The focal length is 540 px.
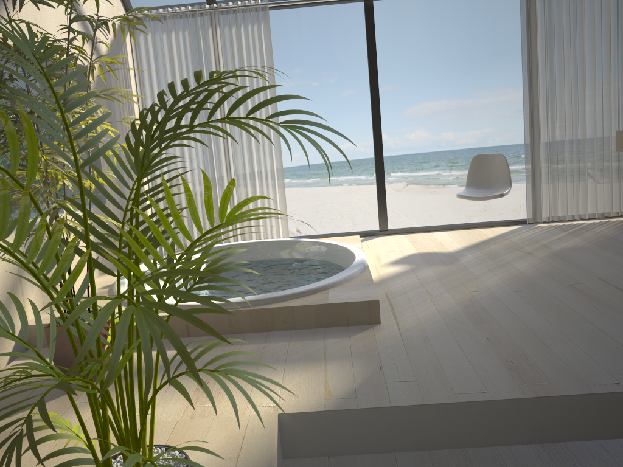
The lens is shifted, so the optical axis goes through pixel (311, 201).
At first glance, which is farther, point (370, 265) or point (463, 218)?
point (463, 218)

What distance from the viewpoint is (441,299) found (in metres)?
2.98

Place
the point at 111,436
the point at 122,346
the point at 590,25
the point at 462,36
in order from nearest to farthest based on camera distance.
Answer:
the point at 122,346, the point at 111,436, the point at 590,25, the point at 462,36

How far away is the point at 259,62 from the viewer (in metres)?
4.59

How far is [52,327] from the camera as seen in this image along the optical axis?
47.8 inches

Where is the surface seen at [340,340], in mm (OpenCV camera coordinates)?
(135, 654, 2520)

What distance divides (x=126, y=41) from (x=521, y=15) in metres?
3.30

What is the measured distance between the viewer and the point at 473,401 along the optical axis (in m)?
1.89

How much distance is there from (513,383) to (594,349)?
1.55 ft

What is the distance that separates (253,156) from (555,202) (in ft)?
8.67

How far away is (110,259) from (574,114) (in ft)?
14.6

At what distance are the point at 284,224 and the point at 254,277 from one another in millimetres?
1130

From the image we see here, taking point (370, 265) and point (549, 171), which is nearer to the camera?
point (370, 265)

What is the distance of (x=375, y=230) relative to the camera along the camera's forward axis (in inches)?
192

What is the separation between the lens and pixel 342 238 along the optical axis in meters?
4.25

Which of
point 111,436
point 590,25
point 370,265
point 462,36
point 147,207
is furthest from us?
point 462,36

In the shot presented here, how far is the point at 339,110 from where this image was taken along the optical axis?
14843 millimetres

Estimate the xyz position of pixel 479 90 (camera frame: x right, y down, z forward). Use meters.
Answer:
(4.47, -2.95, 14.30)

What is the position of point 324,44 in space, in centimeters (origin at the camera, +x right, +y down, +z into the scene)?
(35, -425, 1461)

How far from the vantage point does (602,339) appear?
7.53ft

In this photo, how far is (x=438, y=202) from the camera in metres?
14.9

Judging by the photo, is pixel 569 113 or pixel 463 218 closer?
pixel 569 113

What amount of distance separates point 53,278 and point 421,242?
3.64 metres
